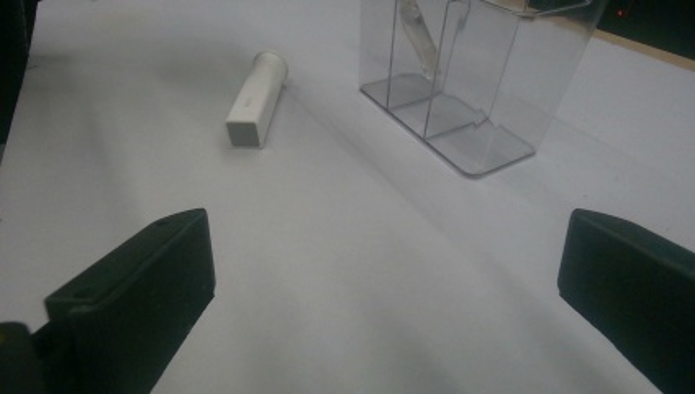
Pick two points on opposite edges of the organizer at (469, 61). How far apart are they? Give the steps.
Actual size ≈ 13.4 cm
Edges: (361, 87), (564, 87)
Size in the image = 564 - 361 = 203 px
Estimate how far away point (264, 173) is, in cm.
19.9
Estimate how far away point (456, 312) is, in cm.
14.0
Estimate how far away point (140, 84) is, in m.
0.273
